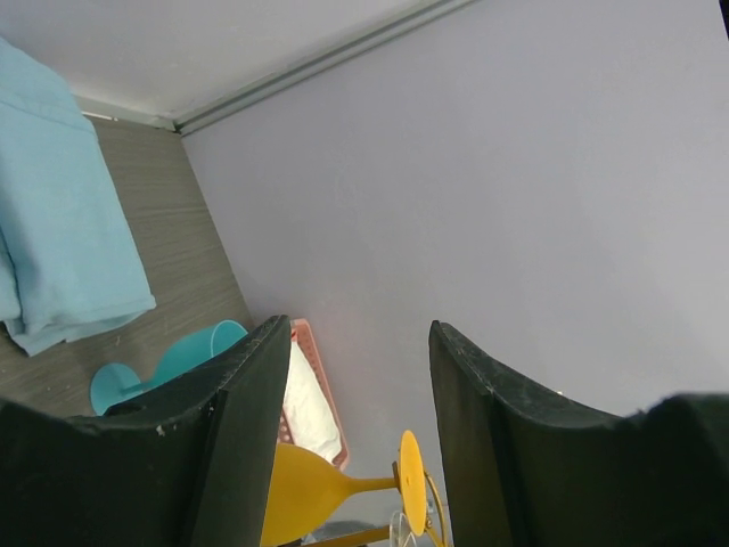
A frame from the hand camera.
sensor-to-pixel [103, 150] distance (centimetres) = 63.3
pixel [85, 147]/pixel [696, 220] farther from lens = pixel [696, 220]
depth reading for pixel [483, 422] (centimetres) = 7.9
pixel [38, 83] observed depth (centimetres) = 46.7
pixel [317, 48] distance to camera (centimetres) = 79.1
